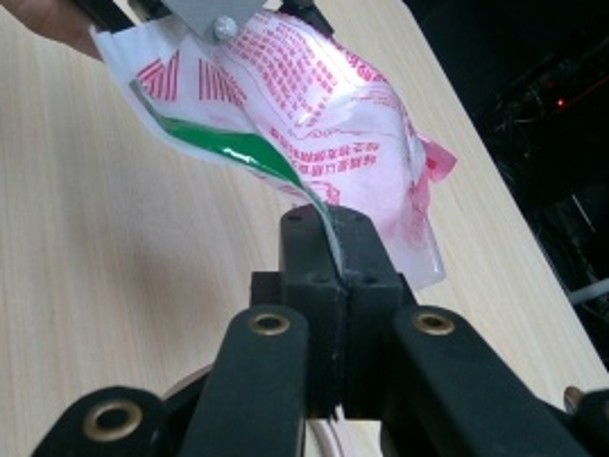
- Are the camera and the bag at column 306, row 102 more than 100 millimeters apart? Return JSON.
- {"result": true}
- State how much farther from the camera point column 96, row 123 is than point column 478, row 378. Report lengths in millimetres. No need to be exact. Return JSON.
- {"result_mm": 235}
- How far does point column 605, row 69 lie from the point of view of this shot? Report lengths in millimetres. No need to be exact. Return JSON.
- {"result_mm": 1817}
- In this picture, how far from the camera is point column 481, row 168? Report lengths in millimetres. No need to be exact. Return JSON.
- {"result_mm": 566}
